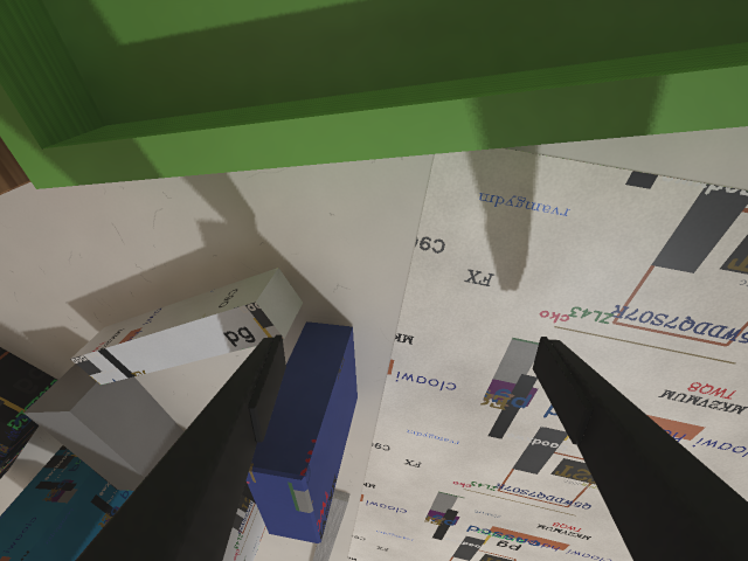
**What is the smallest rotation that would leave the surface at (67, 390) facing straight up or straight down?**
90°

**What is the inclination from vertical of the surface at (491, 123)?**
90°

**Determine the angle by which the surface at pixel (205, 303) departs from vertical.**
0°

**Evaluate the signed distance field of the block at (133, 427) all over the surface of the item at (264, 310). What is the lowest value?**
1.1 cm

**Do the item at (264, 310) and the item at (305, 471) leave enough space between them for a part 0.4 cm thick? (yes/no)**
yes

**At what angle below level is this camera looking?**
52°

